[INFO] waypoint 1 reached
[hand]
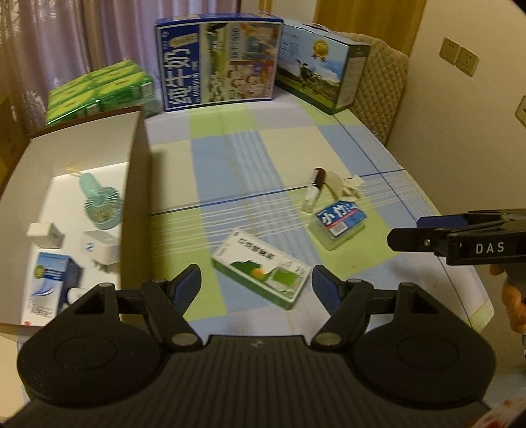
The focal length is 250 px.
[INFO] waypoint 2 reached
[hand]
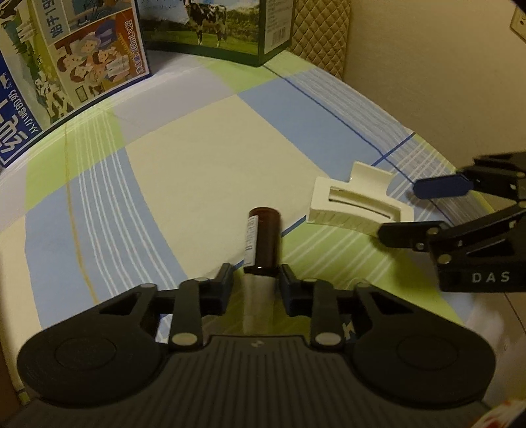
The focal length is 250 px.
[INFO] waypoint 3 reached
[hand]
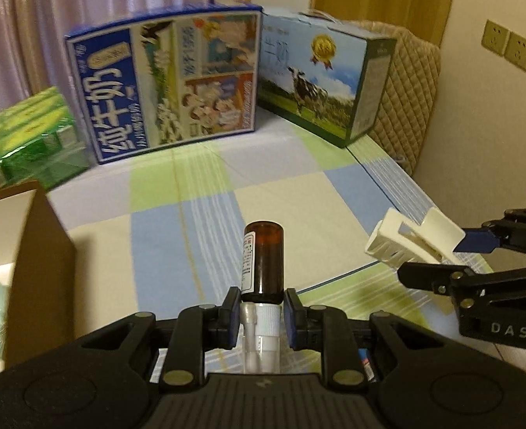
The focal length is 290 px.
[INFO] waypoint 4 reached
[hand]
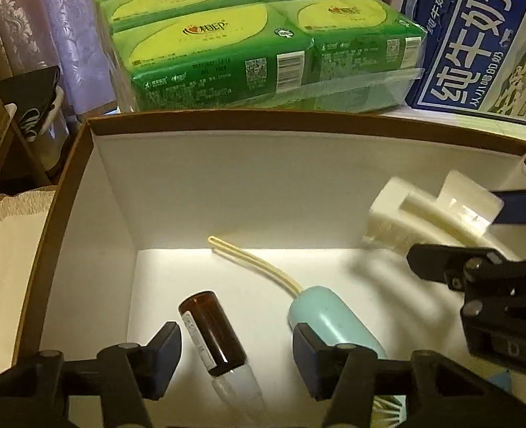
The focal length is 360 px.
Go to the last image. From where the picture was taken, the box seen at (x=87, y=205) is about 14.6 cm away.
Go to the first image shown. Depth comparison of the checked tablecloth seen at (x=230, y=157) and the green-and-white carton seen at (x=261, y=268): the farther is the checked tablecloth.
